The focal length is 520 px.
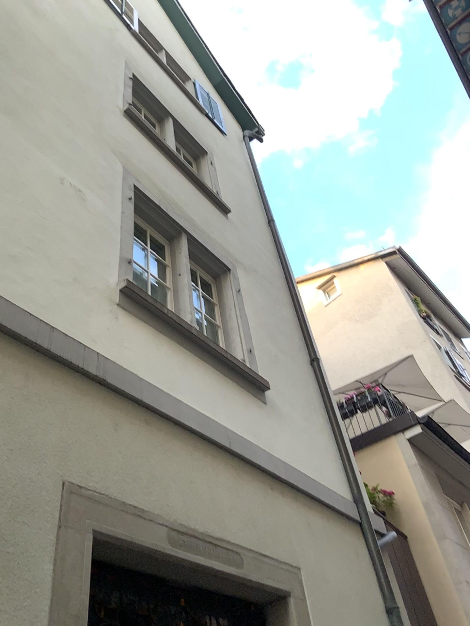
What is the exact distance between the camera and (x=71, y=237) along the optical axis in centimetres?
357

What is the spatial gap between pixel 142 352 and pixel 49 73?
278 cm

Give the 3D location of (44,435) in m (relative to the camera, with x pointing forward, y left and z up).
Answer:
(2.46, 0.90, -0.58)

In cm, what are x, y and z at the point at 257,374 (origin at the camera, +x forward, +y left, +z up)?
(480, -19, -57)

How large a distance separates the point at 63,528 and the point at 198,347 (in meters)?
2.07

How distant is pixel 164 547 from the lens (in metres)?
2.72

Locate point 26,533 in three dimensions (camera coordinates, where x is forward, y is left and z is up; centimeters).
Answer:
(213, 85, -90)

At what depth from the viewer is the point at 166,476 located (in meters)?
3.01

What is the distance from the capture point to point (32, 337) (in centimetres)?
267

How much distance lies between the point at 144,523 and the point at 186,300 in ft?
8.19

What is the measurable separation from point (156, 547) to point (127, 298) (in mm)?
1677

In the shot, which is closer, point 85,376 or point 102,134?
point 85,376

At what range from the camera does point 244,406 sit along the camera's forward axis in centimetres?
438

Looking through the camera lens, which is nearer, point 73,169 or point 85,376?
point 85,376

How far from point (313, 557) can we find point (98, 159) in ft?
12.0

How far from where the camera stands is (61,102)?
4492 mm

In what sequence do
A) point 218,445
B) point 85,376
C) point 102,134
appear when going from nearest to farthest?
point 85,376 < point 218,445 < point 102,134

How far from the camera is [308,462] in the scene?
16.4ft

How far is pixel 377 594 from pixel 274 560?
1.55 meters

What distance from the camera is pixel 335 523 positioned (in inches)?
175

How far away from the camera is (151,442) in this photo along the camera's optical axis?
10.1ft

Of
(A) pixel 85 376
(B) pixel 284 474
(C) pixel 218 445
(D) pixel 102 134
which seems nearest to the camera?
(A) pixel 85 376

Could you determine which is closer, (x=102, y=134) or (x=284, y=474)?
(x=284, y=474)
